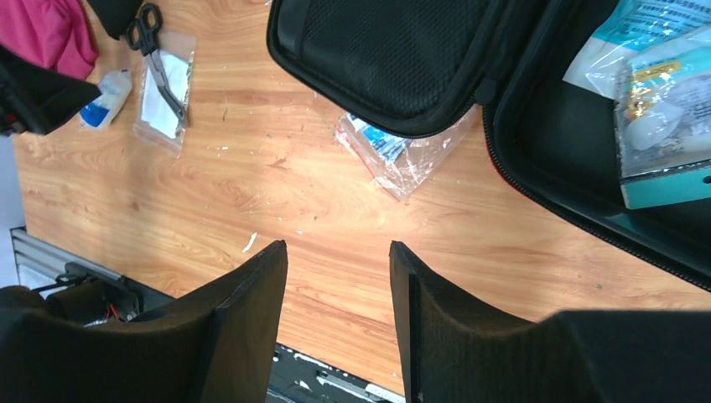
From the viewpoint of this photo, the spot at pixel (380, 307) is 33.5 cm away.
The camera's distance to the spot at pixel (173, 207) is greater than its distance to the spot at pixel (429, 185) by 16.0 cm.
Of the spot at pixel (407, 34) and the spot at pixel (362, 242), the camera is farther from the spot at pixel (362, 242).
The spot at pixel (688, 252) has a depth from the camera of 17.5 cm.
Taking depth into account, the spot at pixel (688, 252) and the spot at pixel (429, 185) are 15.9 cm apart.
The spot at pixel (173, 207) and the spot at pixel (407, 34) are 37.2 cm apart.
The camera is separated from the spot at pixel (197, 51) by 38.4 cm.
